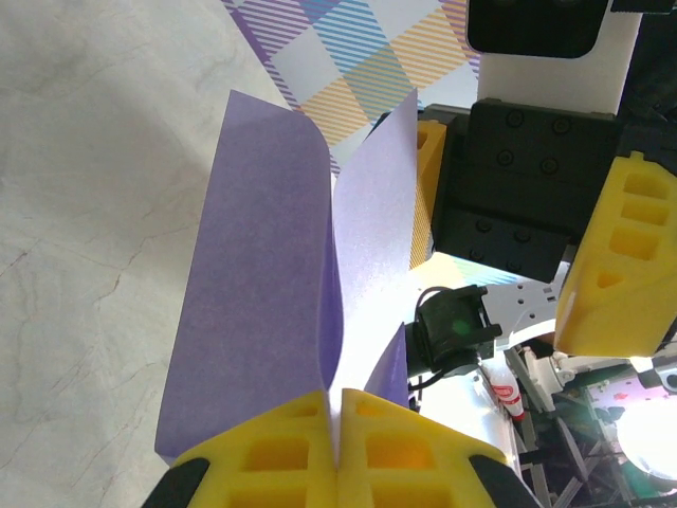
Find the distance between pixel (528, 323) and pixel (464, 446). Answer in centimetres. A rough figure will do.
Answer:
40 cm
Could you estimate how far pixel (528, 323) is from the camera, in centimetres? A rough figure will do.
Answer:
43 cm
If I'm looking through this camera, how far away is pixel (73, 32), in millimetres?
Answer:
324 mm
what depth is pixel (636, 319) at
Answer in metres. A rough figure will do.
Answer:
0.10 m
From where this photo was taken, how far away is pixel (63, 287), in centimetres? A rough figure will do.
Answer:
24 cm
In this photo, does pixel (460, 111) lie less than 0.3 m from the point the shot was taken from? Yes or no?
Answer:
yes
